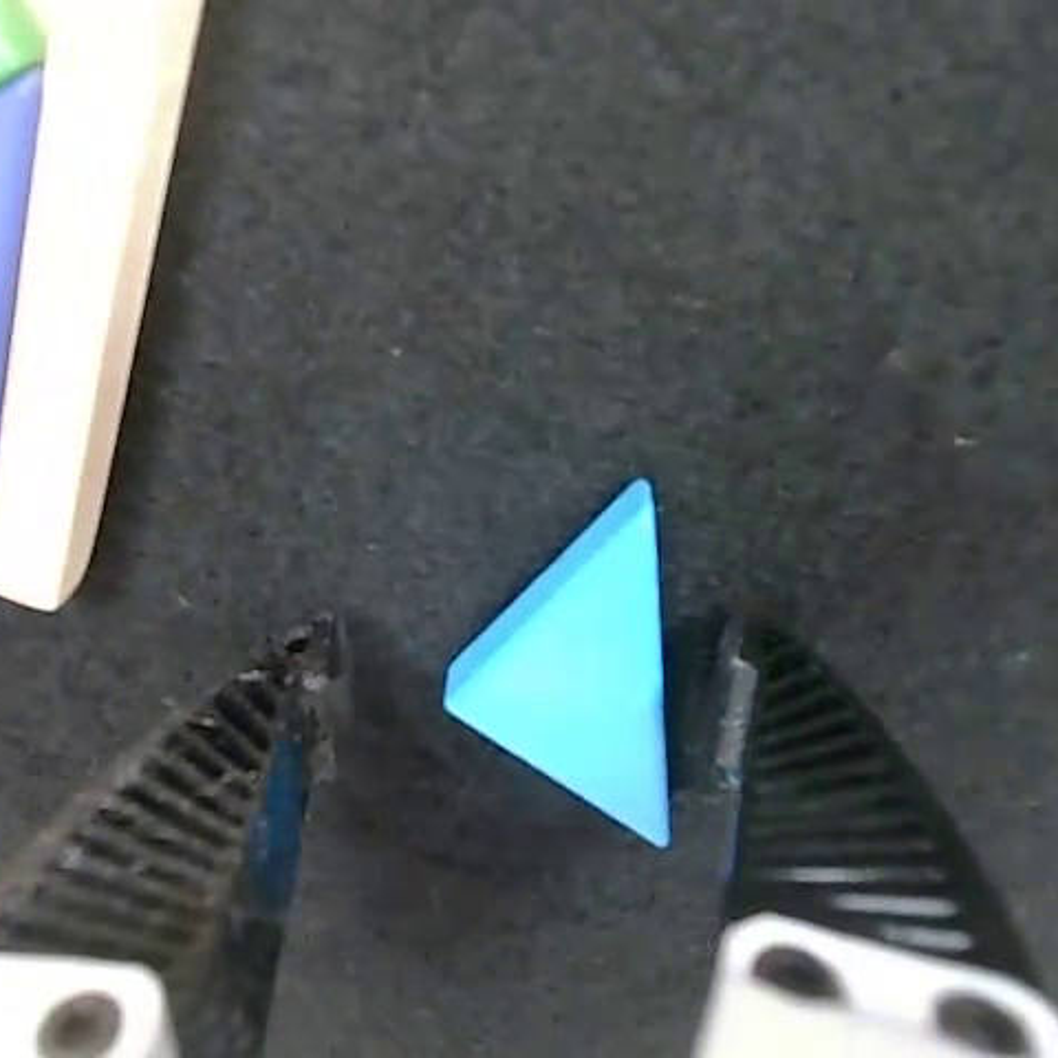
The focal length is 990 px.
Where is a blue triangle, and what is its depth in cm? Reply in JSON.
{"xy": [560, 684], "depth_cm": 10.9}
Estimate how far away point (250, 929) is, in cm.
9.2
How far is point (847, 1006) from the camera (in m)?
0.072
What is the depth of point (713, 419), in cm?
9.6
